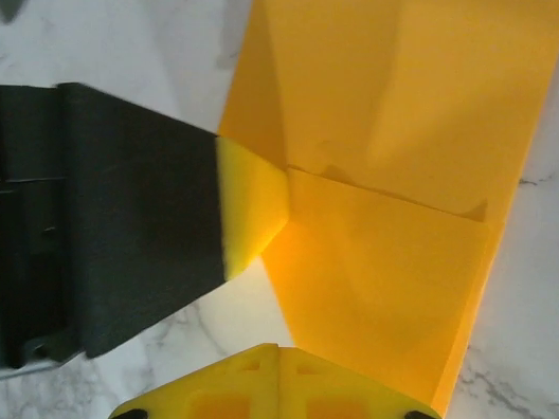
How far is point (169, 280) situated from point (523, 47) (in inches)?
3.91

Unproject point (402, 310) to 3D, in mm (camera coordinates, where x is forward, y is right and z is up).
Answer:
(111, 33, -27)

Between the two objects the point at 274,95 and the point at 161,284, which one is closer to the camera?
the point at 161,284

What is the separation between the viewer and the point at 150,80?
0.584 ft

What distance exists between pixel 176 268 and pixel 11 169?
3.9 cm

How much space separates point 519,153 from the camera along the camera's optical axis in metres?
0.098

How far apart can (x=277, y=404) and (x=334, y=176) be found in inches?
2.95

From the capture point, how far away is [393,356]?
0.112 metres

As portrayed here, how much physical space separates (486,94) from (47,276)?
0.111 metres

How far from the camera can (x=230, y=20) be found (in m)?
0.153

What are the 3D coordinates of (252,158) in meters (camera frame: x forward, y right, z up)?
(0.108, -0.007, 0.013)

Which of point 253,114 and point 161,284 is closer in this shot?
point 161,284

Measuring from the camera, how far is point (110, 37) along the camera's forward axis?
0.647 feet

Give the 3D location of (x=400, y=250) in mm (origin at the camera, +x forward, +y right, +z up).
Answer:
(113, 33, -11)

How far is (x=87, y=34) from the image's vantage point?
20.9 cm

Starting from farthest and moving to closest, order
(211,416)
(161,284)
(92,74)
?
(92,74)
(161,284)
(211,416)

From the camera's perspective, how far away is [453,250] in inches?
4.14

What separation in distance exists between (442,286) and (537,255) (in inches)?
0.89

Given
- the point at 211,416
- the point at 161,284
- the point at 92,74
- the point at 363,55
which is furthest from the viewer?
the point at 92,74

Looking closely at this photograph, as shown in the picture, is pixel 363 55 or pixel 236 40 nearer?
pixel 363 55

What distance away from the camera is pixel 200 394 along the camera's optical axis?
7.0 centimetres

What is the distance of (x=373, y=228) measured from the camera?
0.386ft
